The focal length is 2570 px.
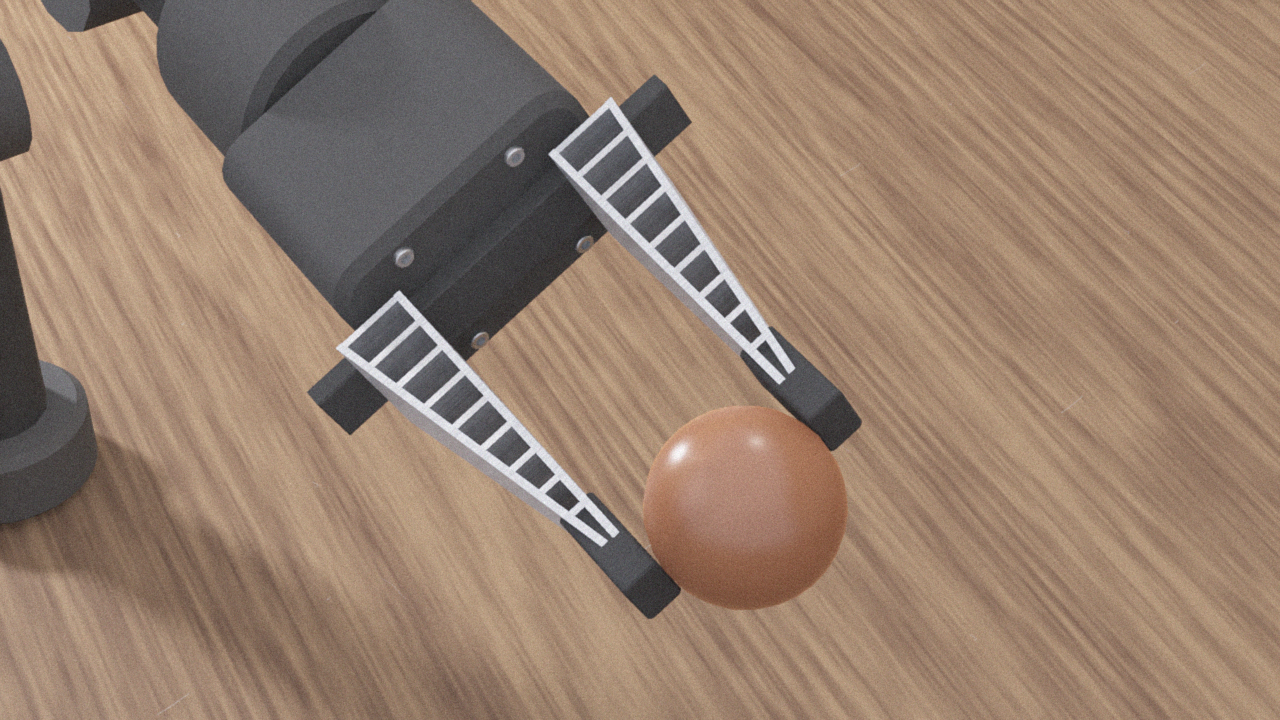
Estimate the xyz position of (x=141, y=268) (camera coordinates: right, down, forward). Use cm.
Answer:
(-24.1, -4.4, 124.5)

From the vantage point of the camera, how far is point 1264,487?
3.603ft

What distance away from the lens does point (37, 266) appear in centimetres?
124.9

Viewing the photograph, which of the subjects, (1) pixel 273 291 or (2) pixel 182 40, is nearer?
(2) pixel 182 40

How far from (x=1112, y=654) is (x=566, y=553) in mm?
228

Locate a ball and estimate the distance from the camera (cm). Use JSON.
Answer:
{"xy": [745, 507], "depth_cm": 51.7}

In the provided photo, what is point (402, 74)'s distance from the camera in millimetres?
602

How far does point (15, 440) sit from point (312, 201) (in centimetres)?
53.7

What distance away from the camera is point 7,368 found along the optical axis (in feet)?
3.52

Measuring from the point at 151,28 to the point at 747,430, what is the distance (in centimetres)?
96.2

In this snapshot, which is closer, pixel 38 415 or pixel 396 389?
pixel 396 389

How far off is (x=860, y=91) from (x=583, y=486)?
33.9 cm

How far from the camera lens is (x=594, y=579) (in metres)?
1.06

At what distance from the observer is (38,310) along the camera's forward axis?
1221mm

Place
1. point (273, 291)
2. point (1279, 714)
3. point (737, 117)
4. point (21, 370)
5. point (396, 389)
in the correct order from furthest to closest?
point (737, 117)
point (273, 291)
point (21, 370)
point (1279, 714)
point (396, 389)

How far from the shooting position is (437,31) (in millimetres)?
604

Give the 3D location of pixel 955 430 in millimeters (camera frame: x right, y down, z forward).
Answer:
(139, 31, 1133)

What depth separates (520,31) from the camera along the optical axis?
1407mm
